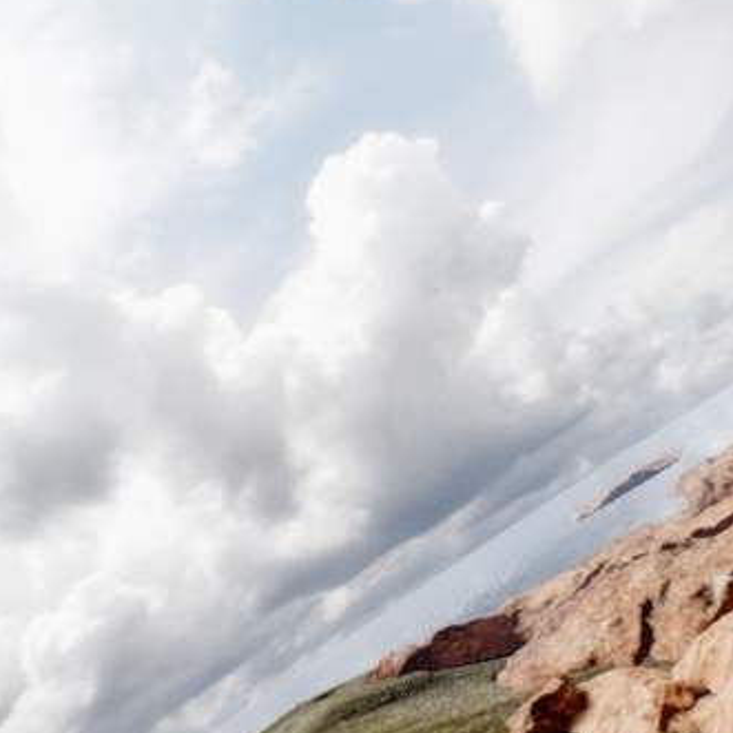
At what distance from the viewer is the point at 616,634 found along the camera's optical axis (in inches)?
2751

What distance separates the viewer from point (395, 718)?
73.6m

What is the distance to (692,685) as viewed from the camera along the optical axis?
44.8m

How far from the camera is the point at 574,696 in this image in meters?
56.2

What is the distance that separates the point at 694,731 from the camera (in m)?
39.4

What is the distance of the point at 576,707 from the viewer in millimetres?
54964

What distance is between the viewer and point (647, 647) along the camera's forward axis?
65.4m

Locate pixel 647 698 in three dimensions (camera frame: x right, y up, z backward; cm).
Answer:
(1926, -2287, -4424)

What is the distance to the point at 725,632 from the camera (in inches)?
1885

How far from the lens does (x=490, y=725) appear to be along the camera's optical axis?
58.3m

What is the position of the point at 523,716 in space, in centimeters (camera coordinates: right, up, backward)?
(1268, -2832, -5247)
